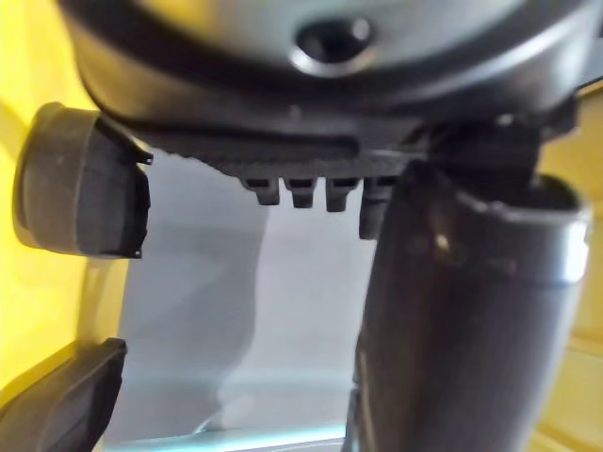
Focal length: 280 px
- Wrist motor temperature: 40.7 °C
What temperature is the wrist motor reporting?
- 40.7 °C
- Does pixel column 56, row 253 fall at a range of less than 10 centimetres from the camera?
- No
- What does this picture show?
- It shows a blurry close-up of black mechanical-looking parts in front of a grey surface with yellow areas at the sides.
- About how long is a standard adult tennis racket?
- A standard adult tennis racket is about 69 centimetres (27 inches) long.
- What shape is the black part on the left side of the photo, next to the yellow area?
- Roughly cylindrical
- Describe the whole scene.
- Several black parts are seen very close up, including a rounded one across the top and a thick, tube-like one on the right. Behind them is a smooth grey surface, with bright yellow areas on the left and duller yellow on the right.
